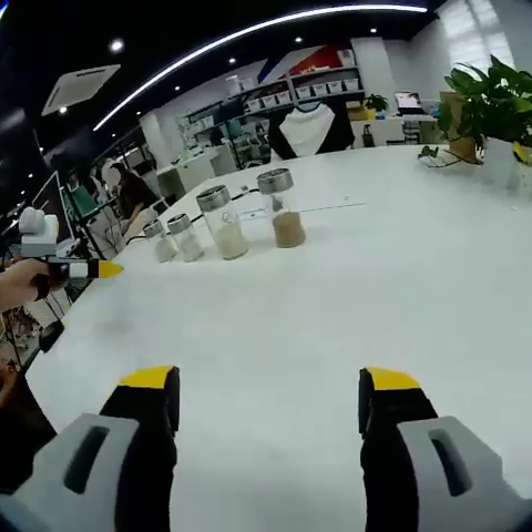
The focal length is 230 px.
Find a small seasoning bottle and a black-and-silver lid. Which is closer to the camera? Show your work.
Small seasoning bottle: pixel (181, 229), depth ≈ 41.3 cm
Black-and-silver lid: pixel (216, 196), depth ≈ 35.2 cm
Compare the depths: 35.2 < 41.3
Closer: black-and-silver lid
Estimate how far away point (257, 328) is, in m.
0.266
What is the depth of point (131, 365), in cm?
26.4
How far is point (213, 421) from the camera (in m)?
0.181
